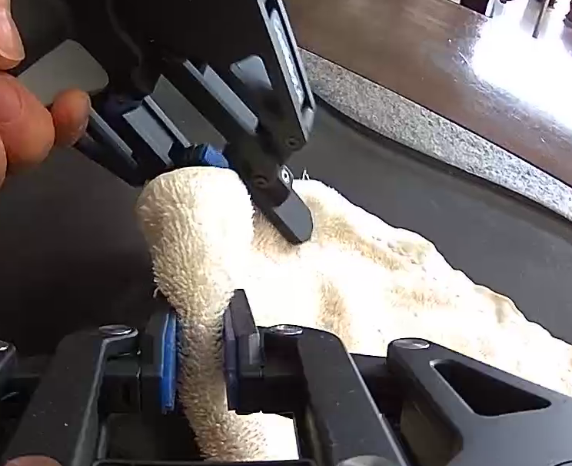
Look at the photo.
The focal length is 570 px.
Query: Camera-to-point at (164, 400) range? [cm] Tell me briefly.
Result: Its depth is about 9.7 centimeters.
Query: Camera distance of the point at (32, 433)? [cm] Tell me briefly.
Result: Roughly 6.4 centimeters.
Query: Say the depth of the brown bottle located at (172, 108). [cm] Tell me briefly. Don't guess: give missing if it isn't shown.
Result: missing
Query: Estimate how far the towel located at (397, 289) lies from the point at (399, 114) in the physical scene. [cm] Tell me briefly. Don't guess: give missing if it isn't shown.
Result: 16.1 centimeters
